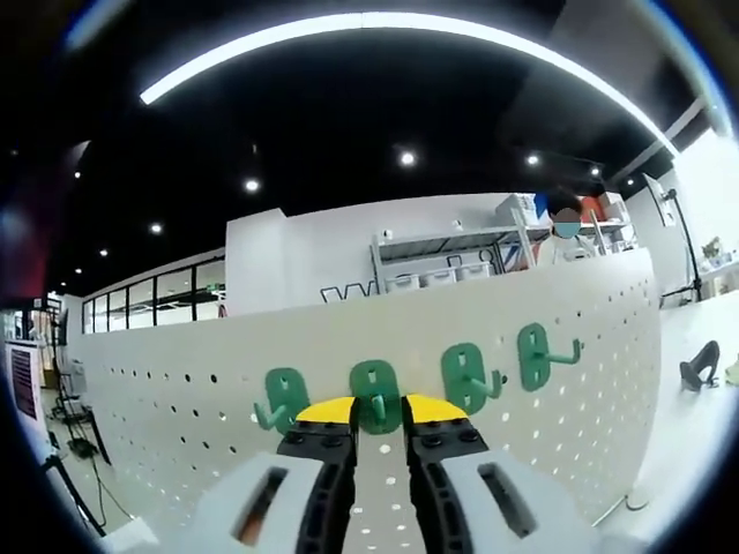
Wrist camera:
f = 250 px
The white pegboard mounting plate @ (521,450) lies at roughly 12 cm from the camera.
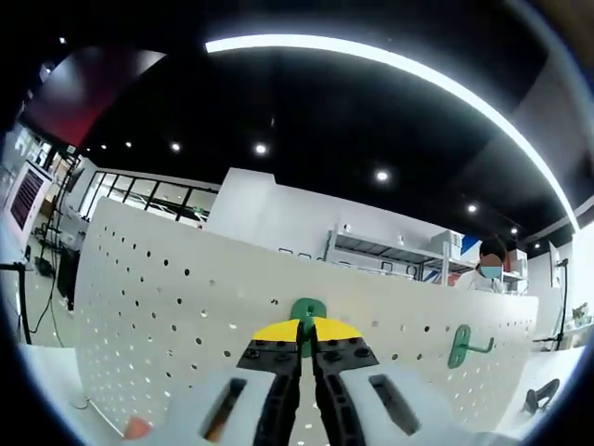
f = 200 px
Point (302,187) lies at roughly 301 cm from the camera.
